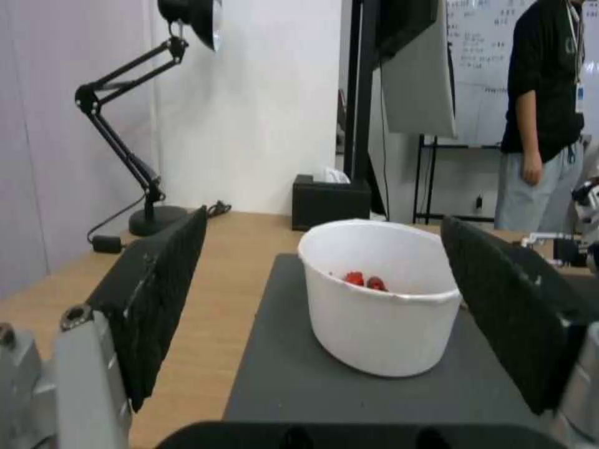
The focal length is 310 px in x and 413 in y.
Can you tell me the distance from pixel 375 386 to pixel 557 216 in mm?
2247

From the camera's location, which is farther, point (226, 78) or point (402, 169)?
point (402, 169)

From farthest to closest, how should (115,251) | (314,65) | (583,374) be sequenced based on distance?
(314,65) > (115,251) > (583,374)

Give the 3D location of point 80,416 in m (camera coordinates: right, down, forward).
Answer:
(-0.041, 0.027, 0.056)

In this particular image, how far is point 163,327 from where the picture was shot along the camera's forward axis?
0.09 meters

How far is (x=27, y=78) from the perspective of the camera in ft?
2.94

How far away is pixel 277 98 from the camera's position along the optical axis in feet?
2.84

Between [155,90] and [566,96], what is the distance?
1.93 meters

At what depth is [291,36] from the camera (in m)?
0.83

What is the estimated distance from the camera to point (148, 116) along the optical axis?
885 millimetres

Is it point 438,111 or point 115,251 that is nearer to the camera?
point 115,251

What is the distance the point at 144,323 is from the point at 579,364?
11.1 centimetres

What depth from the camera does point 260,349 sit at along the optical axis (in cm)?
41.7

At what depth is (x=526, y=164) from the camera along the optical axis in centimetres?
156.9

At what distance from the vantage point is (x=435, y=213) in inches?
116.22

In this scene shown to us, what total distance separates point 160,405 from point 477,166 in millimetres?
3126

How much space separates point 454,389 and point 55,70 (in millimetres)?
1151

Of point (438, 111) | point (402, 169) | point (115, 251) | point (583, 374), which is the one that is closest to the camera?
point (583, 374)

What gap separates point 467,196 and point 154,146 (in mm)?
2843

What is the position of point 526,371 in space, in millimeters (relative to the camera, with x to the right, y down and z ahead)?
(65, 32, 86)

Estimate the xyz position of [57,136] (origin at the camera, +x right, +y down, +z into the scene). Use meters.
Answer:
(-0.744, -0.200, 0.925)

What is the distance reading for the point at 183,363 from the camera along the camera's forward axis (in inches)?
15.53

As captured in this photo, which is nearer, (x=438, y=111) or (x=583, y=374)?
(x=583, y=374)
